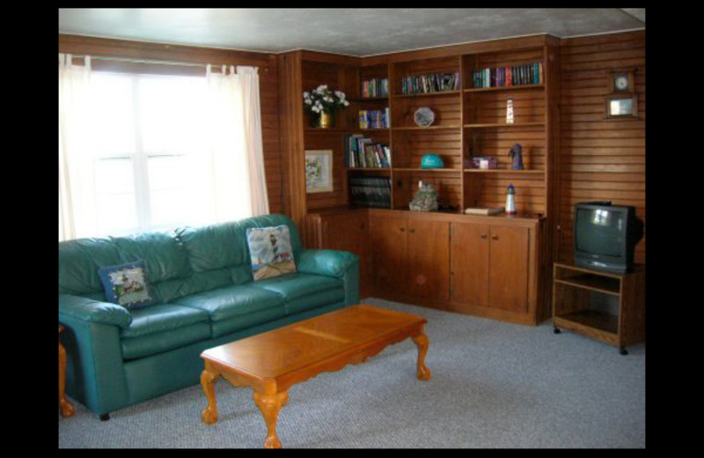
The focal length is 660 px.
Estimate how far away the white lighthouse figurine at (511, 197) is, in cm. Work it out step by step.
Edge pixels: (510, 184), (510, 214)
Physical size: about 25.1 cm
Size in the image = 214 - 184 = 30 px
Distance from the camera = focal length * physical size / size in the image = 660 * 25.1 / 30 = 552.2 cm
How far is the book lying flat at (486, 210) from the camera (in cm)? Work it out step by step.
Edge pixels: (464, 211), (502, 211)
Physical size: about 32.0 cm
Size in the image = 502 - 464 = 38 px
Distance from the camera = focal length * physical size / size in the image = 660 * 32.0 / 38 = 555.8 cm
